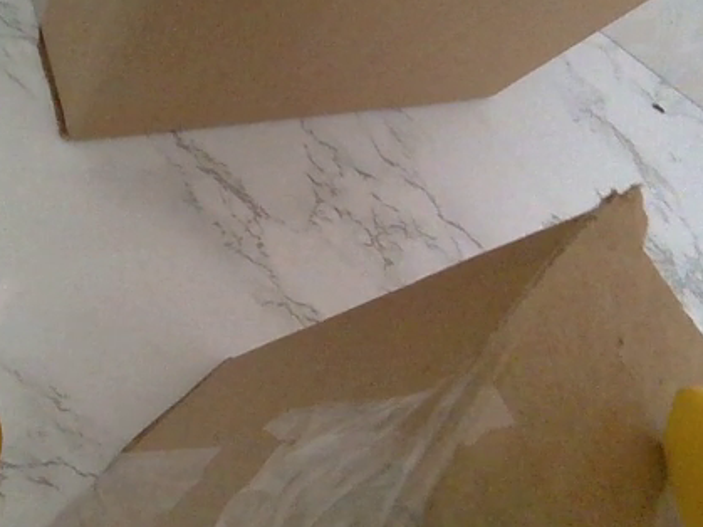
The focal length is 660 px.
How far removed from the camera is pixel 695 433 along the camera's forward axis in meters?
0.091

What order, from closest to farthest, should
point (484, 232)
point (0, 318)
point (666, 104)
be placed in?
point (0, 318) < point (484, 232) < point (666, 104)

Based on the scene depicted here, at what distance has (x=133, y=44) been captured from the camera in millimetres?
171

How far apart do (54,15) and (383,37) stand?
11.2 cm

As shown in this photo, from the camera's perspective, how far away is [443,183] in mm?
321

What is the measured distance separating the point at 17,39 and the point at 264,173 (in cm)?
10.4

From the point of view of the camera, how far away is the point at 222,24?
17.5 cm

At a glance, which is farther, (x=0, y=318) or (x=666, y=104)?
(x=666, y=104)

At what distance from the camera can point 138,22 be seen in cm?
16.2

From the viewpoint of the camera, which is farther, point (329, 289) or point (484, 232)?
point (484, 232)

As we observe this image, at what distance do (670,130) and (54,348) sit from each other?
0.416 m

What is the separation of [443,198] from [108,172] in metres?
0.158

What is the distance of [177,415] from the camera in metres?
0.205

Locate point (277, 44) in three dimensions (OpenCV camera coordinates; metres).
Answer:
(-0.023, -0.068, 0.200)

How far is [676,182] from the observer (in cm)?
43.8

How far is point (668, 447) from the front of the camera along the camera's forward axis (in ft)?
0.324

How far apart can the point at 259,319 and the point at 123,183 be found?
0.071m

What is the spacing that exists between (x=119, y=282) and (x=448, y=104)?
0.195 m

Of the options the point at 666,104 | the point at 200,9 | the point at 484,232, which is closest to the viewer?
the point at 200,9

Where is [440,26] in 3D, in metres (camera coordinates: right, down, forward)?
(0.031, -0.084, 0.228)

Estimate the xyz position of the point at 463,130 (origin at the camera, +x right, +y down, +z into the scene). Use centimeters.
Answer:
(5.8, -6.9, 34.0)

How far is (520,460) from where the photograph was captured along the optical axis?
87 mm

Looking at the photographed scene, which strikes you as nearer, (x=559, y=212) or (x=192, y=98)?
(x=192, y=98)
